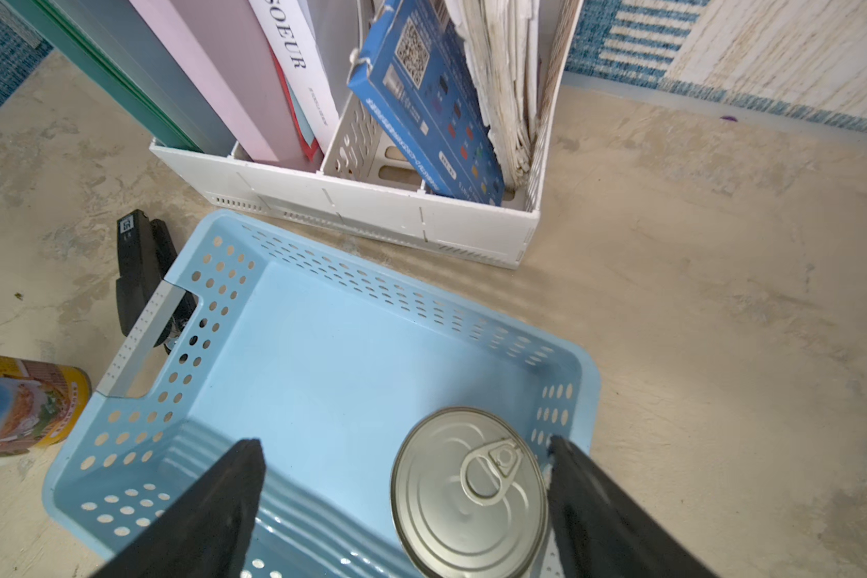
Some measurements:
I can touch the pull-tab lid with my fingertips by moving 31 mm to the right, 81 mm down and 43 mm forward.
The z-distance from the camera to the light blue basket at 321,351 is 312 mm.
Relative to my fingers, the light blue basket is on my left.
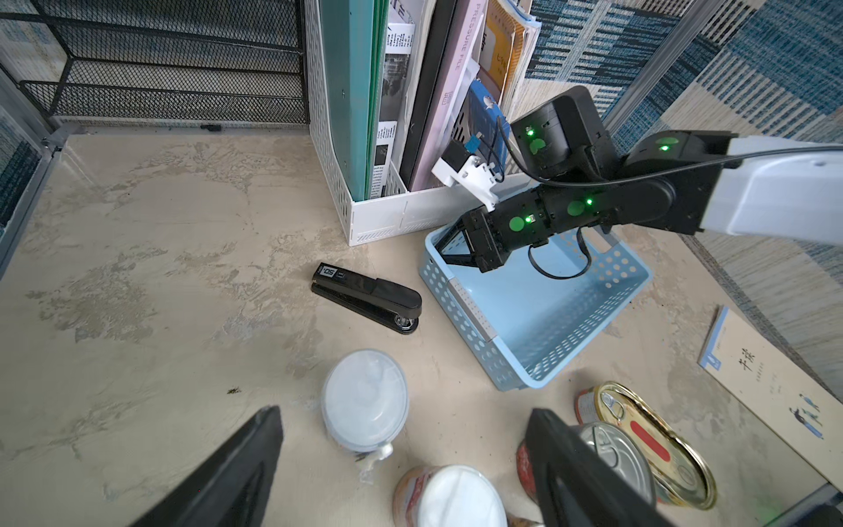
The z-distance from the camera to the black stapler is 361 mm.
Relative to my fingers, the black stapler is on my left.
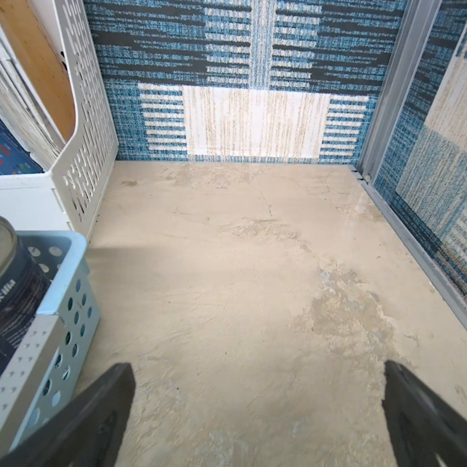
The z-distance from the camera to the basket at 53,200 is 245 mm.
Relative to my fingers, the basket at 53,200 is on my left.
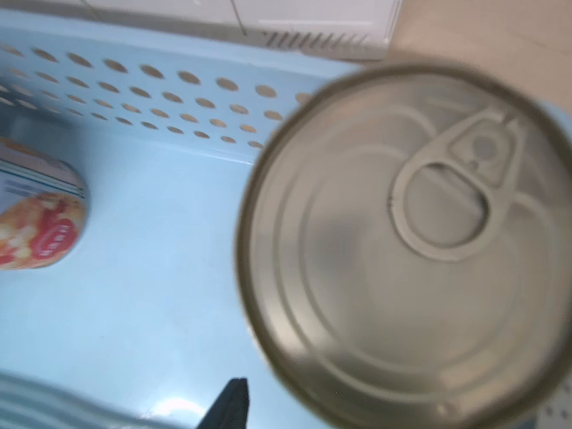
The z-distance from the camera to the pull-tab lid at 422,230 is 62 mm.
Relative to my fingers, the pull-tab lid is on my right.
